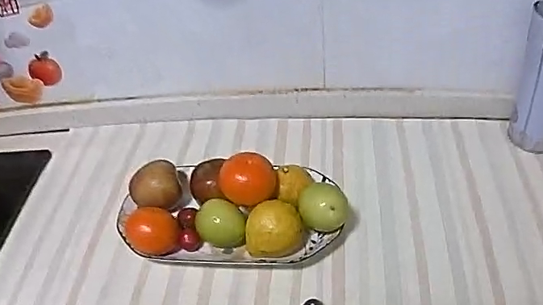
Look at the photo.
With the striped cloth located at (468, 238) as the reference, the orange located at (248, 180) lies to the left in the picture.
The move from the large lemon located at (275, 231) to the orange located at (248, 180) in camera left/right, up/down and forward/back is 2.9 cm left, 5.5 cm up and 1.8 cm forward.
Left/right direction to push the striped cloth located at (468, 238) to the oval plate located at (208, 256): left.
